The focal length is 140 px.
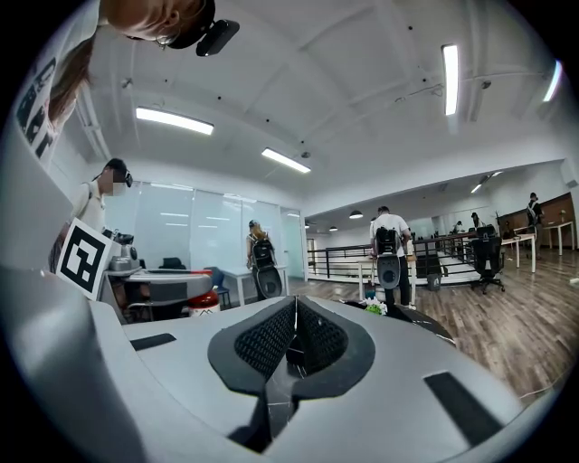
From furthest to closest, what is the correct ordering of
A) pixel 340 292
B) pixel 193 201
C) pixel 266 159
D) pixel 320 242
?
1. pixel 320 242
2. pixel 266 159
3. pixel 340 292
4. pixel 193 201

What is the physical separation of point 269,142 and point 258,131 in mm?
455

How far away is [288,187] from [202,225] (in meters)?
2.670

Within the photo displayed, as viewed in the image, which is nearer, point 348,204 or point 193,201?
point 193,201

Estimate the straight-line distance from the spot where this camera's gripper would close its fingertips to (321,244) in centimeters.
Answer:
653.6

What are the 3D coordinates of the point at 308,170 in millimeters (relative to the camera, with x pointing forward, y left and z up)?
(2911, -238, 1341)

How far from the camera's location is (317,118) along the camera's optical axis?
2393 millimetres

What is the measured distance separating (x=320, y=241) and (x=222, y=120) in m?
5.837

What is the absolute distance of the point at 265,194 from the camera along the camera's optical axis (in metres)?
3.540

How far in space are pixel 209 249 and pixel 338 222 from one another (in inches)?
209.67

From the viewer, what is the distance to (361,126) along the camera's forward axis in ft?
8.122

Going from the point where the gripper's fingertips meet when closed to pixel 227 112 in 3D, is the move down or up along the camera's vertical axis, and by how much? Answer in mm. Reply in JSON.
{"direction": "up", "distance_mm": 2183}

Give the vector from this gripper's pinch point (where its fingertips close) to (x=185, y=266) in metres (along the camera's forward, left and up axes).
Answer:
(1.919, 2.034, -0.605)

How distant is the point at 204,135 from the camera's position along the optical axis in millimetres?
2248

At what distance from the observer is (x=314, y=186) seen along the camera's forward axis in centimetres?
424.3

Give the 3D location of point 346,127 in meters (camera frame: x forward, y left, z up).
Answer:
(1.915, -0.837, 1.749)

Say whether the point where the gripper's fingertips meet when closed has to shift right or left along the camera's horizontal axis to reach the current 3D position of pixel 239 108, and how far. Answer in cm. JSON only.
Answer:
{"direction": "left", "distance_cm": 108.8}

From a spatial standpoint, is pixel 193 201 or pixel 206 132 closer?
pixel 206 132

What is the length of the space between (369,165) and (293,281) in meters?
3.940

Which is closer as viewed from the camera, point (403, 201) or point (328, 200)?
point (328, 200)

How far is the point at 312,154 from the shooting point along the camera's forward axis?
347.2cm

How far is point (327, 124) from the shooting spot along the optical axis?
2.547 meters

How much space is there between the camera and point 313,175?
426.9 cm

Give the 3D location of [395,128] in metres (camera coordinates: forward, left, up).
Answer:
(2.350, -2.316, 2.391)

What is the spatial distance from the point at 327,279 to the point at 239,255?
2.608 m

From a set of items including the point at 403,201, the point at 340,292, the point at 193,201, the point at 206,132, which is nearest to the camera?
the point at 206,132

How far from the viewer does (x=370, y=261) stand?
2.149 m
